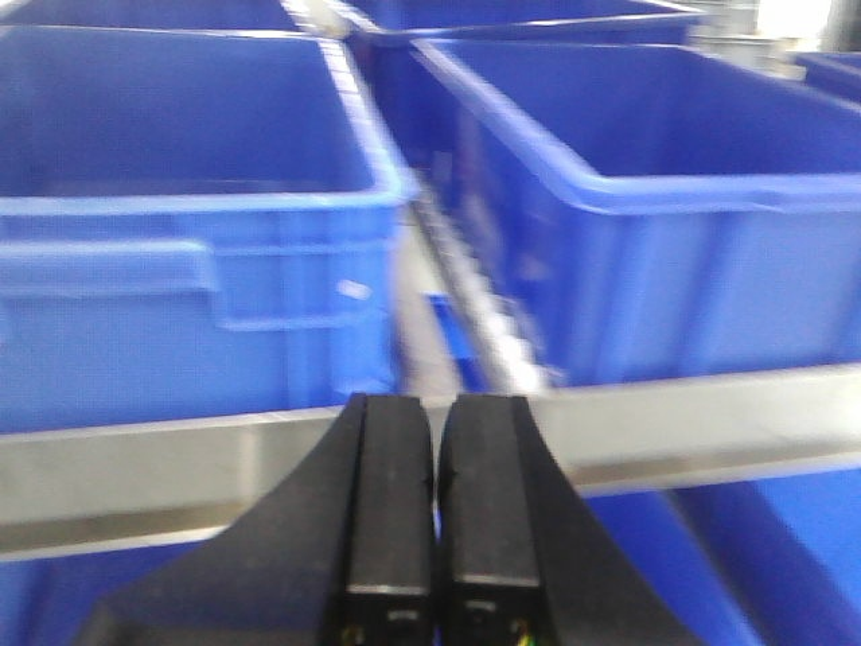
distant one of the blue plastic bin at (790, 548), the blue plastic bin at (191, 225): the blue plastic bin at (790, 548)
